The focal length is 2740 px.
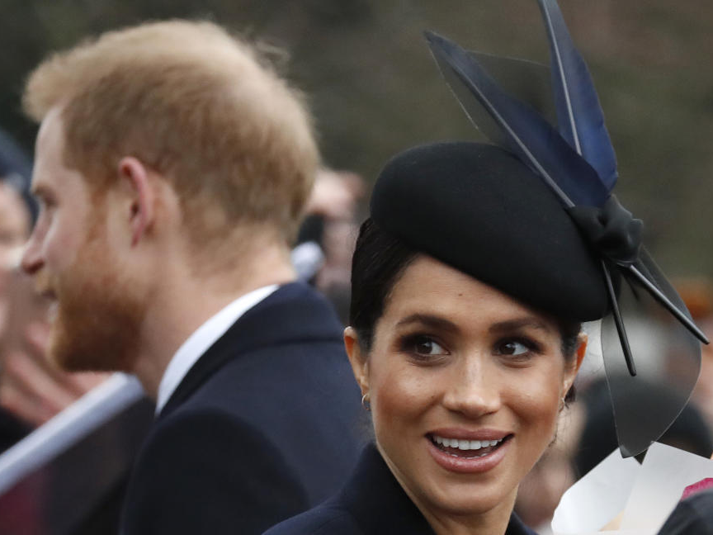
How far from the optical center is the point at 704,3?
3682cm

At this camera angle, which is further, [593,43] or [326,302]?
[593,43]

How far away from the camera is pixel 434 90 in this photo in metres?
29.1

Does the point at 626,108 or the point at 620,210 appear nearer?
the point at 620,210

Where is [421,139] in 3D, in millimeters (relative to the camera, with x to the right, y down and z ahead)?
(664, -1306, 28048)

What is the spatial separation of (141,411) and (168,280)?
143 centimetres

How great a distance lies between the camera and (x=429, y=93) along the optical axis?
28.9m

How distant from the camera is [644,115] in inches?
1329

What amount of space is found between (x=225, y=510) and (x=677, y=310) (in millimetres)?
1198

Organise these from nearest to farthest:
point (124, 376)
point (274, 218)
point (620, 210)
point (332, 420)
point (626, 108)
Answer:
1. point (620, 210)
2. point (332, 420)
3. point (274, 218)
4. point (124, 376)
5. point (626, 108)

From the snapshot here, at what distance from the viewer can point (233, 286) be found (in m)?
6.62

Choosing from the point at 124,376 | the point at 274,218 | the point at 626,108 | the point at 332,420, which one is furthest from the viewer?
the point at 626,108

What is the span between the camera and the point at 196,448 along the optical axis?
559 centimetres

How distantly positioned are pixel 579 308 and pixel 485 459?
293mm

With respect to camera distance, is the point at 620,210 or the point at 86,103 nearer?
the point at 620,210

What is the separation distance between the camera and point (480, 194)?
14.7 ft

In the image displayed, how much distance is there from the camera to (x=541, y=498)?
8227 mm

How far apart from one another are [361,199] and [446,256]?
8.52 meters

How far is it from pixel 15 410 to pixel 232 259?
3.16 metres

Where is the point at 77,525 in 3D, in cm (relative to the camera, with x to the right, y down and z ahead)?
(-76, 70, 742)

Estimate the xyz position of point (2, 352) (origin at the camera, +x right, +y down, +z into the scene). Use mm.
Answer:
(-1258, 301, 9741)

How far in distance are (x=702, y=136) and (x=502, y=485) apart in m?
30.9

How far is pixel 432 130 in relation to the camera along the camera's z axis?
1123 inches
